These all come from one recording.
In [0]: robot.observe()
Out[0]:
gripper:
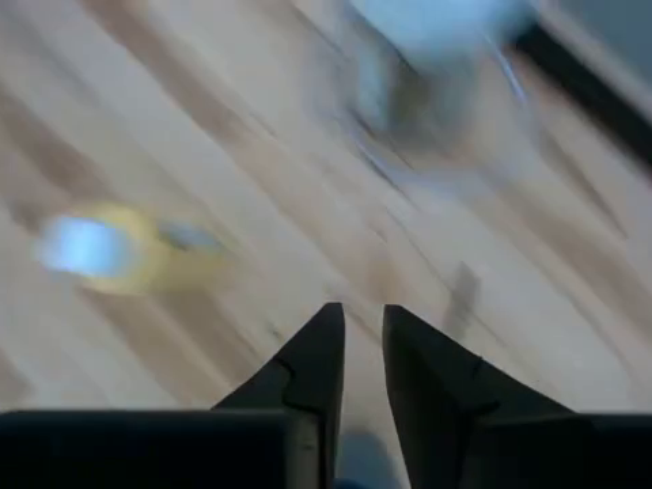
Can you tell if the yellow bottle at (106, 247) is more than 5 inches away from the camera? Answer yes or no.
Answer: yes
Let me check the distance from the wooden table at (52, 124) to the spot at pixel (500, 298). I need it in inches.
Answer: Roughly 16.3 inches in a straight line.
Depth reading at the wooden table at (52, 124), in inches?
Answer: I'd estimate 15.4 inches.
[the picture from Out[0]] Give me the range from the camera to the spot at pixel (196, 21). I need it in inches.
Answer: About 15.2 inches from the camera.
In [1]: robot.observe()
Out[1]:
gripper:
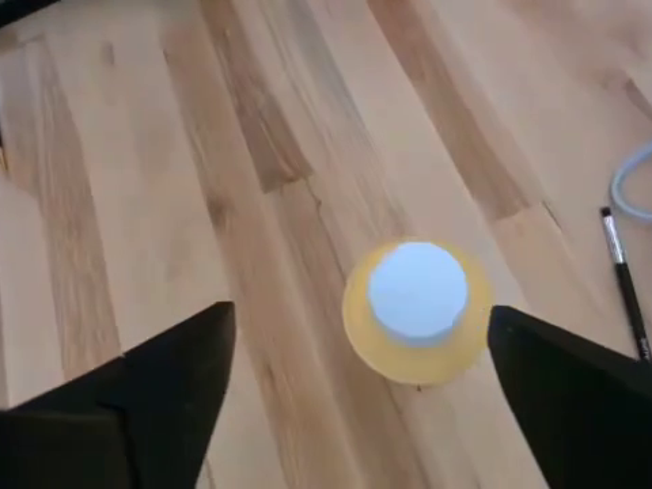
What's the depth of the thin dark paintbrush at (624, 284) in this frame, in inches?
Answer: It's about 10.2 inches away.
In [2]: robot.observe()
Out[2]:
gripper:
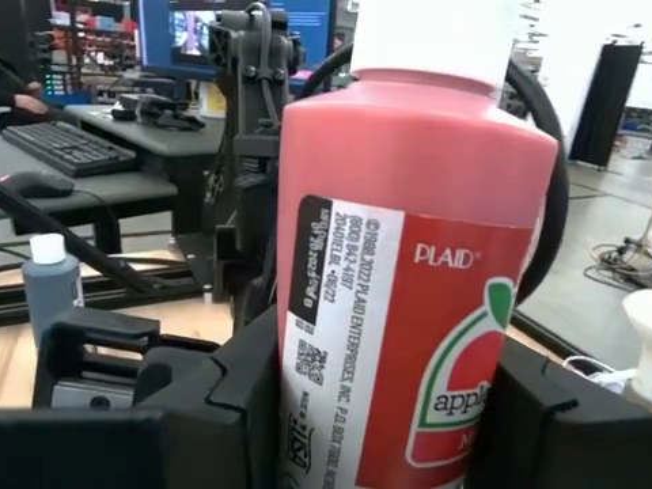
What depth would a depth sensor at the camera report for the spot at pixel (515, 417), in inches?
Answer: I'd estimate 2.6 inches.
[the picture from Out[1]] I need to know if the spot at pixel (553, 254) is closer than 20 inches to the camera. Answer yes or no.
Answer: yes
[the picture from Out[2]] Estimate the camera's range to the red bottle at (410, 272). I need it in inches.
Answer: Approximately 2.6 inches.
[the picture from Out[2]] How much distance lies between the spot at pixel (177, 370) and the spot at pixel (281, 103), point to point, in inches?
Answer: Just about 10.9 inches.
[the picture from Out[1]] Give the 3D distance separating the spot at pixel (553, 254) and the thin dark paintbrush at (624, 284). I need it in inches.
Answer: Somewhere around 1.6 inches.
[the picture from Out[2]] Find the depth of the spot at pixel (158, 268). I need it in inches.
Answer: I'd say 27.5 inches.
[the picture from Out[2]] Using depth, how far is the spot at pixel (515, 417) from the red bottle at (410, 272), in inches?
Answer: About 1.1 inches, straight-line.
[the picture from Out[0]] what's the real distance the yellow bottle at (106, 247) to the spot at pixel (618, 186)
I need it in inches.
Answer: Estimated: 14.3 inches.
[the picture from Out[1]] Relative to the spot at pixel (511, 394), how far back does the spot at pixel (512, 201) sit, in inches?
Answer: By about 7.6 inches.
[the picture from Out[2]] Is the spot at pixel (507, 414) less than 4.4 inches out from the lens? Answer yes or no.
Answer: yes
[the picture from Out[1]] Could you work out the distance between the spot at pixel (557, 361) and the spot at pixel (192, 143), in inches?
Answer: ~12.7 inches
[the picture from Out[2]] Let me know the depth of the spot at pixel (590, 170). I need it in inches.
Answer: It's 235.9 inches away.
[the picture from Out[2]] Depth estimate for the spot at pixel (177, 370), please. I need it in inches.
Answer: It's 5.3 inches away.
